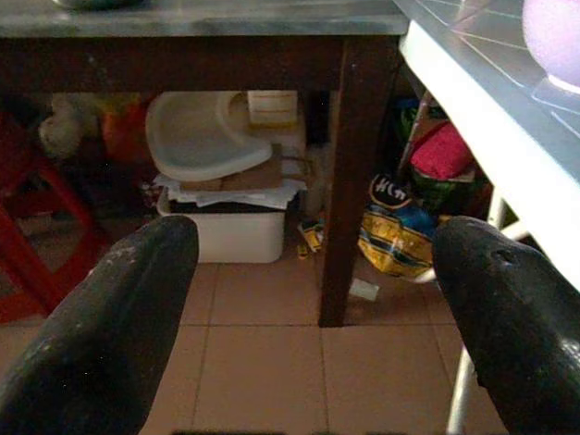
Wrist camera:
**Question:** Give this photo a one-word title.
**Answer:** Clutter

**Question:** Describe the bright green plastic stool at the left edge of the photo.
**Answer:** The stool at the left edge is red, not green.

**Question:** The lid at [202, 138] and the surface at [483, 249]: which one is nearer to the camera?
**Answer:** The surface at [483, 249] is closer.

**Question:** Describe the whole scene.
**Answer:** The view looks beneath a dark wooden table with a grey top, beside another tiled surface with a white edge. Stored on the reddish-brown tiled floor are a white plastic container with items piled on it, a yellow and dark patterned bag, and other clutter. Two black gripper fingers reach in from the lower corners.

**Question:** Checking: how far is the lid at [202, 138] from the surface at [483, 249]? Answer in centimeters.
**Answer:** 98.5 cm

